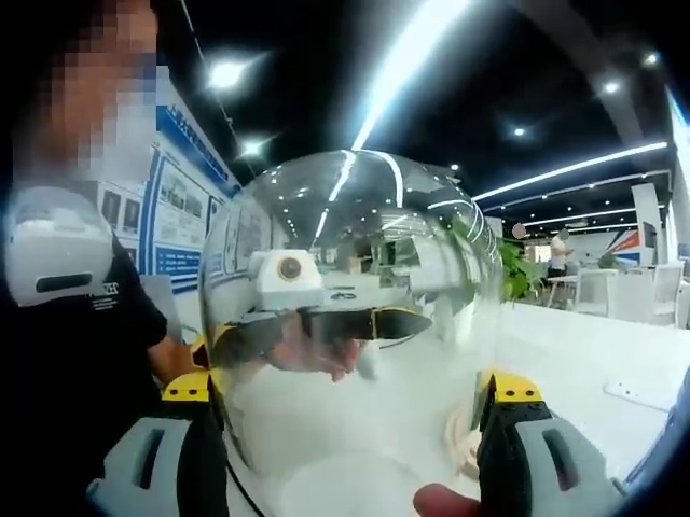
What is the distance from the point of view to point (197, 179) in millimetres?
2041

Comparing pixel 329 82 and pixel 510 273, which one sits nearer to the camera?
pixel 510 273

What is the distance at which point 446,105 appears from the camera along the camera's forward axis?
2.09 metres

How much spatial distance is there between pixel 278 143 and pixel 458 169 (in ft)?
9.98

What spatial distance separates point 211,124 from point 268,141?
1013mm

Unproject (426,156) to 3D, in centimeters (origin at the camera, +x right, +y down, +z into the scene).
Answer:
(117.2, -177.6, 329.2)

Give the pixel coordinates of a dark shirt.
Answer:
[76,355]

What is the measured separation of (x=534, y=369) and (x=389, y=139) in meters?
3.35

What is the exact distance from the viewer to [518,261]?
0.46 meters

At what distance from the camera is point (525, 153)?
2536 millimetres

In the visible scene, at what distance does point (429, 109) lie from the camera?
7.295 feet

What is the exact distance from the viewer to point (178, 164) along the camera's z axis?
1.54 meters

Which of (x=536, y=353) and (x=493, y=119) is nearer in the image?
(x=536, y=353)

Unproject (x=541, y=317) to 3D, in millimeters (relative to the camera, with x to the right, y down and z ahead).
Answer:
(767, 213, 683)

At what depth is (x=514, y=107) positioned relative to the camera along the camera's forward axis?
1.75 m

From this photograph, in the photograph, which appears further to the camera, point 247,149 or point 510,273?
point 247,149

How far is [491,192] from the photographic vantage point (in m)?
4.01

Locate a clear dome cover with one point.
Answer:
(356,323)

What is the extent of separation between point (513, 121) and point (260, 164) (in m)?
4.05
